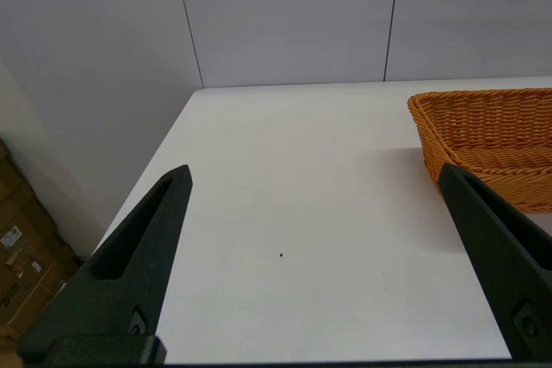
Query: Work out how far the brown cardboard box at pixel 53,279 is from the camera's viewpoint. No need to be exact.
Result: 1057 mm
